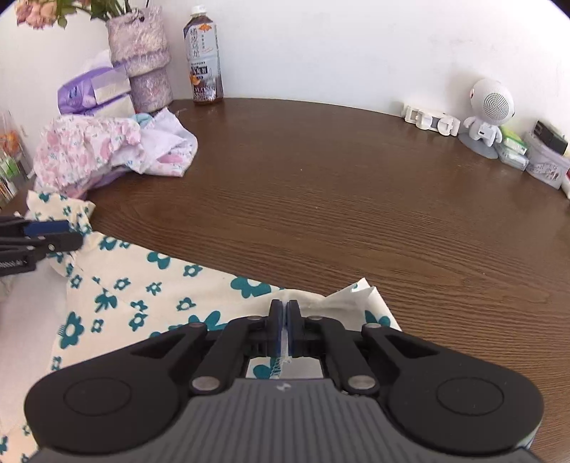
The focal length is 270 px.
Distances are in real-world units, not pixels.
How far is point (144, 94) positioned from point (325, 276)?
0.533 m

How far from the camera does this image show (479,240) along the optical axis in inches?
8.67

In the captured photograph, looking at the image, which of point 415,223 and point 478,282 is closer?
point 478,282

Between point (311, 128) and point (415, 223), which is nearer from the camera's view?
point (415, 223)

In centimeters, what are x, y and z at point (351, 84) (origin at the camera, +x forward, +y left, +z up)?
(42.2, -12.3, 29.0)

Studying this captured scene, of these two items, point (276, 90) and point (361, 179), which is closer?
point (361, 179)

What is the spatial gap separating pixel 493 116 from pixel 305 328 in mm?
460

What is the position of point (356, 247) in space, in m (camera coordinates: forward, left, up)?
(0.219, -0.060, -0.006)

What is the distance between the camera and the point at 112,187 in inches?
11.57

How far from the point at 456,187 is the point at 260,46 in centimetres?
42.5

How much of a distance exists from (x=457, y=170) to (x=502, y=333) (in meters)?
0.241

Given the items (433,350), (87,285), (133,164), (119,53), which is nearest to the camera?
(433,350)

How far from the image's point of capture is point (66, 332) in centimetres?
15.2

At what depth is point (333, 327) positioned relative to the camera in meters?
0.089

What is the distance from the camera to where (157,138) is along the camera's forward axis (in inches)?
11.84

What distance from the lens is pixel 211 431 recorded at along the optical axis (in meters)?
0.040

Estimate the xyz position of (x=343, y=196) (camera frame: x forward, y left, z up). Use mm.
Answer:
(264, -60, 45)

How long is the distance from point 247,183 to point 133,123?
0.194 m

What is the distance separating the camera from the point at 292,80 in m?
0.450

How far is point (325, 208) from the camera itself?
0.828 feet

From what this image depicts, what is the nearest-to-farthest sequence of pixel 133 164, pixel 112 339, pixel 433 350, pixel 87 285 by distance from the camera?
pixel 433 350
pixel 112 339
pixel 87 285
pixel 133 164

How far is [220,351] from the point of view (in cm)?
7.0

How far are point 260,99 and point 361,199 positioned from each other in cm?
34.4
